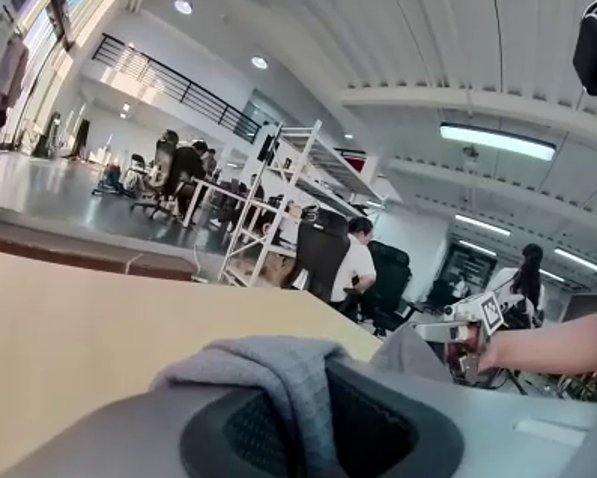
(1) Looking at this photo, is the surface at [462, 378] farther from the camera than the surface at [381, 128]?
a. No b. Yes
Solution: a
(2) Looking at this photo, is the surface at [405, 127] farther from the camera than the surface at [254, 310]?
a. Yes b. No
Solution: a
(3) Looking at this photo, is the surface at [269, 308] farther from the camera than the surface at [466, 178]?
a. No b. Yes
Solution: a
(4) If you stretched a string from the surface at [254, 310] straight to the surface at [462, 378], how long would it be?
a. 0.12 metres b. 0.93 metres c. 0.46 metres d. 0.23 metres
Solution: c
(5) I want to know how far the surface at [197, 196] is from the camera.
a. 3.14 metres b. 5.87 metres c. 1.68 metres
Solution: a
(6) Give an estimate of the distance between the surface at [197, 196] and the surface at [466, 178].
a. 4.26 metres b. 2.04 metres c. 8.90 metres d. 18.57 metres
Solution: a
